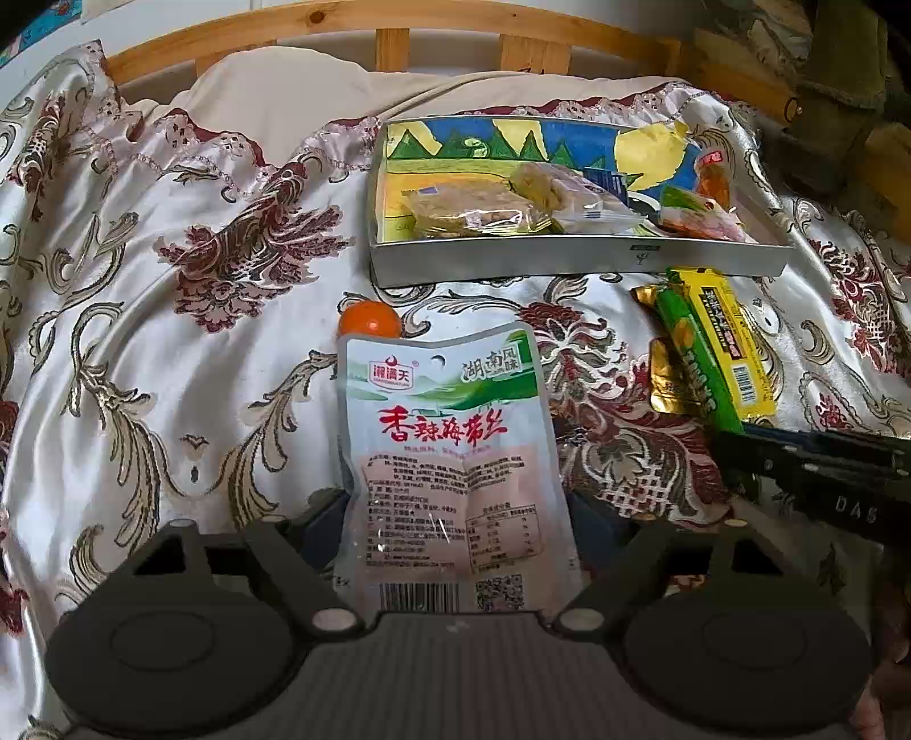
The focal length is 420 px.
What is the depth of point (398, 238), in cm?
29.5
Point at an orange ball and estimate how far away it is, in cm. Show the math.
Location: (367, 319)
Endpoints: (339, 317), (400, 319)
Size in pixels = sqrt((400 - 339)**2 + (319 - 317)**2) = 61 px
Actual size ~ 3.3 cm
Depth = focal length * actual size / size in pixels = 420 * 3.3 / 61 = 22.7 cm
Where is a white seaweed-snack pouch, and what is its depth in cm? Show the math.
Location: (449, 455)
Endpoints: (349, 472), (558, 467)
Size in pixels = sqrt((558 - 349)**2 + (472 - 467)**2) = 209 px
Actual size ~ 7.9 cm
Depth = focal length * actual size / size in pixels = 420 * 7.9 / 209 = 15.9 cm
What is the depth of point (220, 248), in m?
0.23
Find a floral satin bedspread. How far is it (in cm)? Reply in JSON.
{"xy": [170, 296], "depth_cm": 19.8}
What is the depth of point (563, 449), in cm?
20.0
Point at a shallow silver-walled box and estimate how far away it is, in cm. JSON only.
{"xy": [569, 259], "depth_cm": 26.4}
